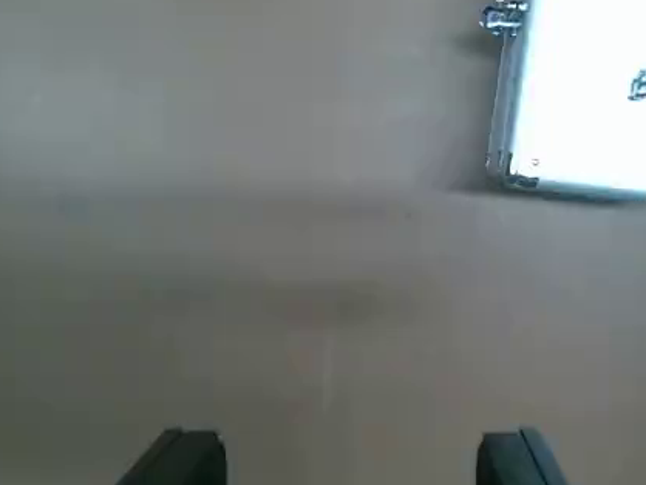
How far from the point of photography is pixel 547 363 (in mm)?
572

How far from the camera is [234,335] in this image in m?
0.628

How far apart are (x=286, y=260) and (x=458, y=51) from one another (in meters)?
0.259

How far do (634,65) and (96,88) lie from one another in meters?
0.487

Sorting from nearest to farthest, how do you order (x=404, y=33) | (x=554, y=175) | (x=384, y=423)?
(x=554, y=175) < (x=404, y=33) < (x=384, y=423)

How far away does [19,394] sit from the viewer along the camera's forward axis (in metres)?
0.682

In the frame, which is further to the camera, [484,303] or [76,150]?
[76,150]

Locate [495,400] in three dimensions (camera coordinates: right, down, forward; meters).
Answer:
(0.175, 0.161, 0.587)

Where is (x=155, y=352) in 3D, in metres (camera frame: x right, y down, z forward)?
(-0.174, 0.116, 0.646)

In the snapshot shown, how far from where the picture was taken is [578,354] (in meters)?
0.564

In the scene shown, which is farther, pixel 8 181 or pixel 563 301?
pixel 8 181

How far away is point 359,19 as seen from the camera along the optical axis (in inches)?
21.89

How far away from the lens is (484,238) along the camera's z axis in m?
0.565

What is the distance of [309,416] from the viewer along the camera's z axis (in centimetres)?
62.7

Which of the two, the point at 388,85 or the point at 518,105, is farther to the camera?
the point at 388,85

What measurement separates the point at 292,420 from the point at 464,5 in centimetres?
44.4

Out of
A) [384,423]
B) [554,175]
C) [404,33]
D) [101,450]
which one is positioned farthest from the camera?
[101,450]

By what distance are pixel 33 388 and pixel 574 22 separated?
25.21 inches

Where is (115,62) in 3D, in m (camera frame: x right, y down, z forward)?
(-0.199, -0.174, 0.606)

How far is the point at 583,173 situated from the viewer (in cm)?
40.9

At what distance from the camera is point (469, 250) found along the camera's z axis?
22.42 inches

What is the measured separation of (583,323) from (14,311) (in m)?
0.588

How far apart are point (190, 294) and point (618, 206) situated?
43.1cm
